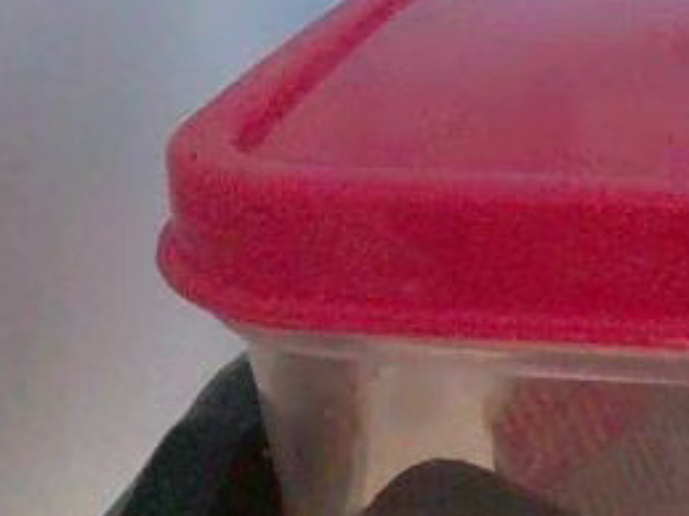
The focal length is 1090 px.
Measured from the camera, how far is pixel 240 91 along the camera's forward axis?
7.8 centimetres

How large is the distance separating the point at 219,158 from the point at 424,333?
1.5 centimetres

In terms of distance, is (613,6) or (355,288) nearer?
(355,288)

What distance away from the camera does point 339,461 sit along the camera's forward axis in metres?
0.068

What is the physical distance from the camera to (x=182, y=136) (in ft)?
0.224

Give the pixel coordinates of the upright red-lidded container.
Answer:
[679,413]

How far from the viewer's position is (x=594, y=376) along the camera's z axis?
0.192 ft

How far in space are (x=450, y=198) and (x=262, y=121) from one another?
0.024 meters

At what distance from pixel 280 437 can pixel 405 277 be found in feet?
0.059

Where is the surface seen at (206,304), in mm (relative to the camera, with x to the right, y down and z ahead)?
(-7, 3, 63)

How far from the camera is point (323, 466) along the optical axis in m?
0.069

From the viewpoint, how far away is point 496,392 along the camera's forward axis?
2.41 inches

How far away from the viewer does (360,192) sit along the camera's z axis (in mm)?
58

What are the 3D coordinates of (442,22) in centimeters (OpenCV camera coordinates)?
(0.9, -2.2, 10.1)

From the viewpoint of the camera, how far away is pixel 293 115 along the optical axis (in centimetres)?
8.0

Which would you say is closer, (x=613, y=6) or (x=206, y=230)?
(x=206, y=230)
